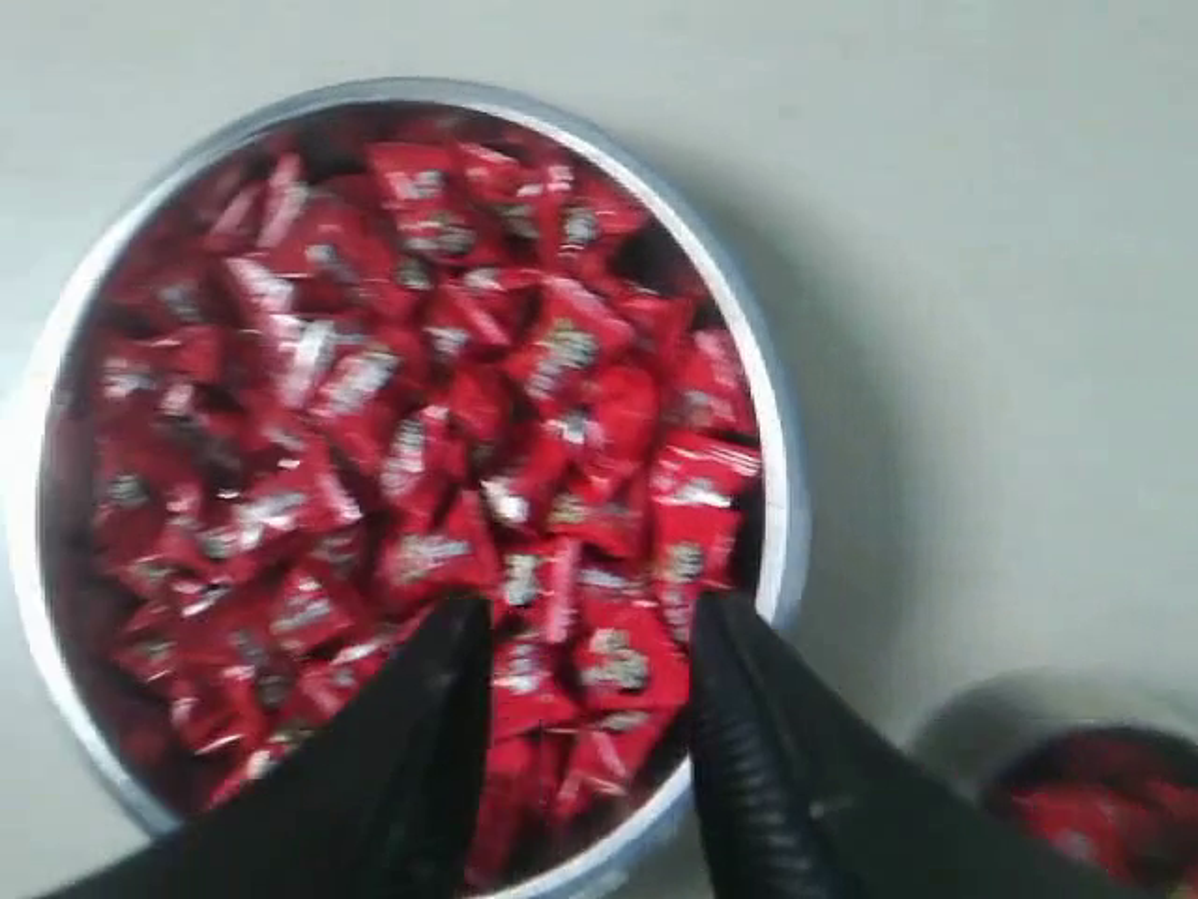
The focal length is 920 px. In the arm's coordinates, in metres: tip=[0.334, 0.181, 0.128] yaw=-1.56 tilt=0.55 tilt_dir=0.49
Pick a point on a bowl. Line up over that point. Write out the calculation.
Bowl: at (68, 607)
Going straight down, the gripper lands at: (723, 588)
Error right in the picture: about -0.188 m
Error up in the picture: about -0.009 m
Picture right, in the arm's axes = (cos(yaw), sin(yaw)) = (cos(-1.56), sin(-1.56)) = (0.011, -1.000)
Picture up, in the arm's axes = (-sin(yaw), cos(yaw)) = (1.000, 0.011)
Move = error right * picture right + error up * picture up = -0.188 * (0.011, -1.000) + (-0.009) * (1.000, 0.011) = (-0.011, 0.188) m
Goal = tip + move = (0.334, 0.181) + (-0.011, 0.188) = (0.323, 0.369) m
Length of the move = sqrt((-0.011)^2 + 0.188^2) = 0.188 m
Lined up before moving (within 0.02 m)? 0.188 >= 0.02, so no
